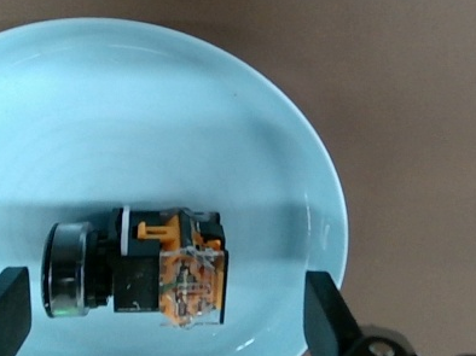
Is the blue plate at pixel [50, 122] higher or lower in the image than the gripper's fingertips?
Higher.
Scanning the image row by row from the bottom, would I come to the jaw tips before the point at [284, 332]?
No.
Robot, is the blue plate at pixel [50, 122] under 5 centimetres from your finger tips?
No.
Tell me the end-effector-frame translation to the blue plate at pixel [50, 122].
Left: 4.7 centimetres, then up: 5.4 centimetres, then forward: 2.2 centimetres.
